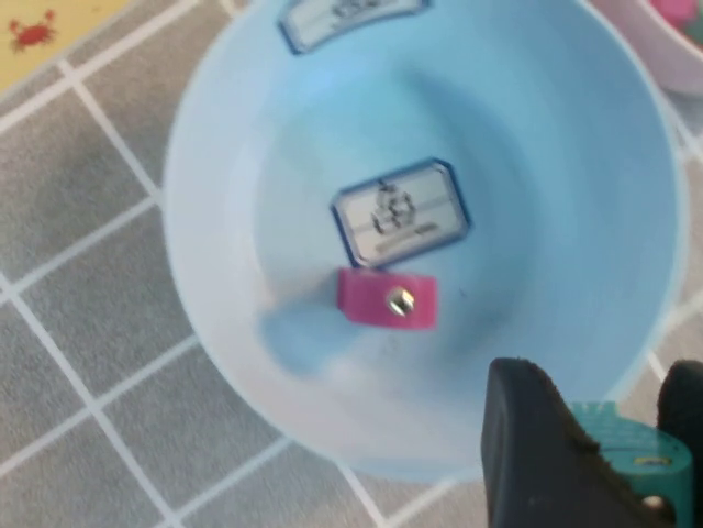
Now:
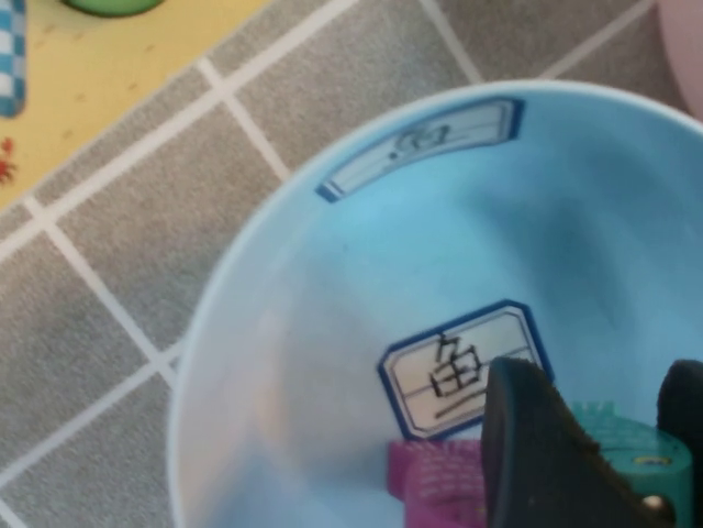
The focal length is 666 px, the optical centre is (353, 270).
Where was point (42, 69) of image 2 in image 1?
out of view
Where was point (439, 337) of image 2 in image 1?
[379, 184]
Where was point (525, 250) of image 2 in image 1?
[449, 118]
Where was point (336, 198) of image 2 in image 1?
[297, 51]
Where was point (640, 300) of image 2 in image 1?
[536, 155]
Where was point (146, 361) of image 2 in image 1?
[147, 195]
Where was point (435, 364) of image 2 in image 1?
[376, 206]
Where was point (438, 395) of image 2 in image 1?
[380, 232]
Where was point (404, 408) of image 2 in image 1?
[352, 241]
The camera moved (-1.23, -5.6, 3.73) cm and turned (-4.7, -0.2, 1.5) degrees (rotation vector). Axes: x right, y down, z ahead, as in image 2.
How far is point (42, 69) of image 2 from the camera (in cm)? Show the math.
In image 1: out of view, so can't triangulate
Depth by eye ≈ 14.0 cm
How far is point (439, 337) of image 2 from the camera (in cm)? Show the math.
In image 1: (379, 184)
Lens distortion: small
Without the rotation = (379, 184) rotated by (4.7, 0.2, -1.5) degrees = (379, 127)
Parallax in y = 127 - 337 = -210 px
Pixels from centre = 127 - 270 = -143 px
Depth = (focal length · move down - pixels from centre · move ahead) / parallax = (666 · (-5.6) - (-143) · 3.73) / (-210) = (-3729.6 - (-533.39)) / (-210) = -3196.21 / (-210) = 15.2 cm
